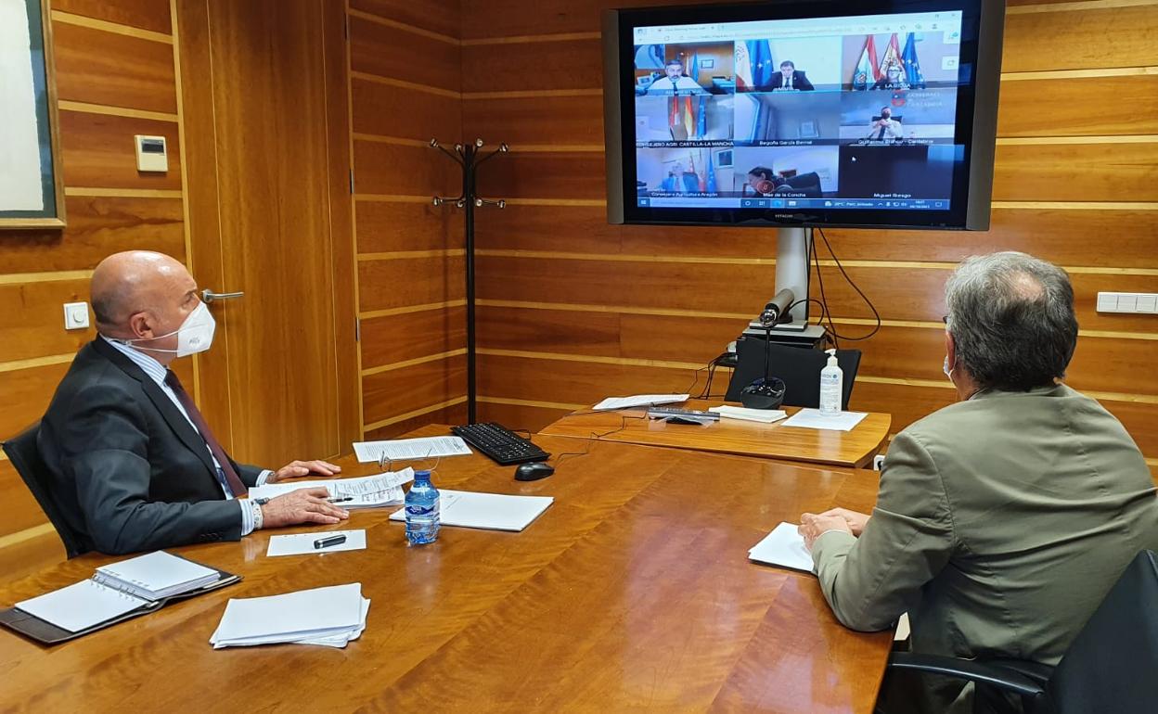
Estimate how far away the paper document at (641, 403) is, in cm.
329.5
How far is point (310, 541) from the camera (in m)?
1.95
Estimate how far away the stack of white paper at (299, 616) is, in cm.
158.7
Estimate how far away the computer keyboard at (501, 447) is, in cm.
268.0
